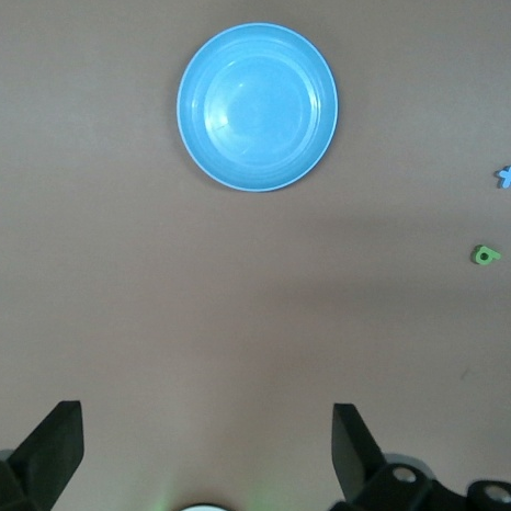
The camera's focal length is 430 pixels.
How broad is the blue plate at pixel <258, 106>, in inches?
7.9 in
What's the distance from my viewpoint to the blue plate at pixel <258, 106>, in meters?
0.546 m
